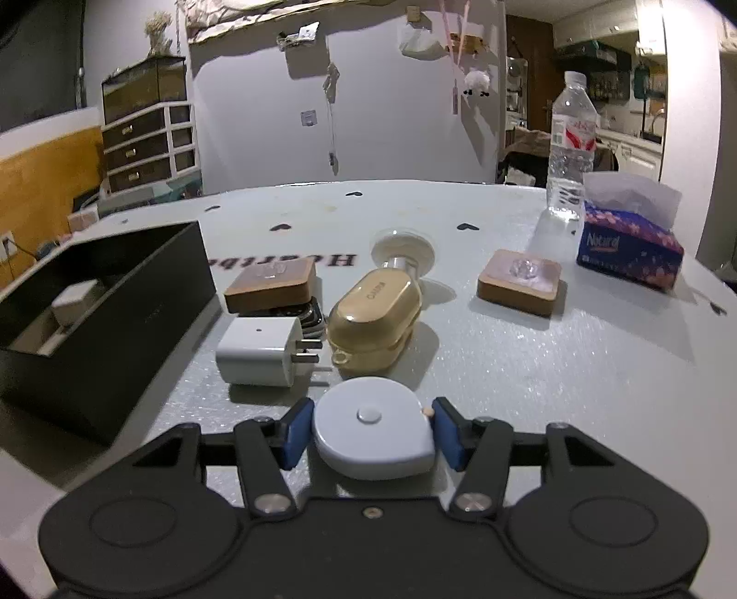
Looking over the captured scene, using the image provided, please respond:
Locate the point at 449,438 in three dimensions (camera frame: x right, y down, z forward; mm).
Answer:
(23, 38, 103)

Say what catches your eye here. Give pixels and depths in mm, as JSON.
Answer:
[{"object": "charger", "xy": [260, 353], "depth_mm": 173}, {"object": "white round case", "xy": [374, 432], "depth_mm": 118}]

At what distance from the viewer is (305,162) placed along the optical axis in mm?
1119

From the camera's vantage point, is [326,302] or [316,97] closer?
[326,302]

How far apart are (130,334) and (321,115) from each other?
43.67 inches

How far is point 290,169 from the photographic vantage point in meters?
1.134

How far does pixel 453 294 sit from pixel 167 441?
0.228 m

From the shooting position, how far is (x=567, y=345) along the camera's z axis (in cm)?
20.5

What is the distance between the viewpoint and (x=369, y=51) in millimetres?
874

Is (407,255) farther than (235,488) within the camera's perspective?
Yes

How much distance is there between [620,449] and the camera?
134 millimetres

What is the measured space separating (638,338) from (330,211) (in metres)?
0.398

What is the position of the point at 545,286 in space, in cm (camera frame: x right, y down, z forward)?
(13.0, -2.6, 24.0)

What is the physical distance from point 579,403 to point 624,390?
3.9 centimetres

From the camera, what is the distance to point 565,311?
0.239 m

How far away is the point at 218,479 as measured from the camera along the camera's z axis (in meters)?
0.136

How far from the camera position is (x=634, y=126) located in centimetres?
178.3

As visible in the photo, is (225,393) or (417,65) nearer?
(225,393)
